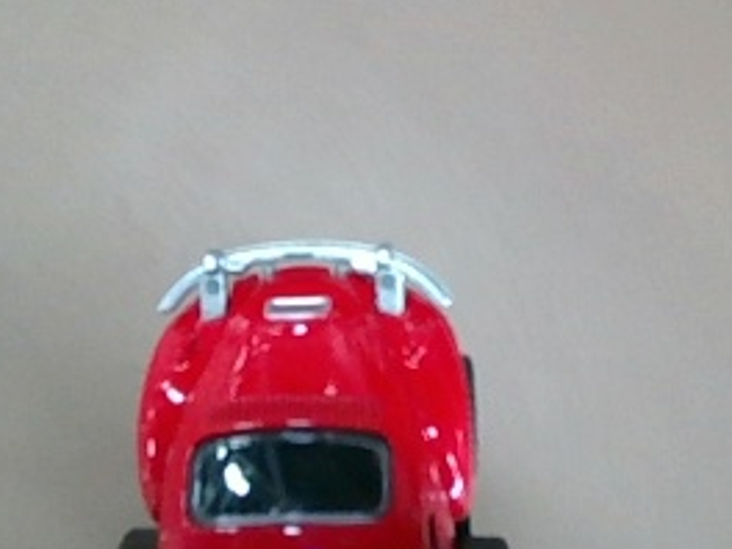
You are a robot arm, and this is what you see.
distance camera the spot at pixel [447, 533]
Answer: It's about 14.4 cm away.
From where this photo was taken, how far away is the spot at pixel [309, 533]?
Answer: The depth is 13.2 cm.
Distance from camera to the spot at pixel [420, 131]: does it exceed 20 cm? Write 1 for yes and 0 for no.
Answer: 1
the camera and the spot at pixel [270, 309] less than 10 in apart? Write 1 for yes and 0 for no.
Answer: 1
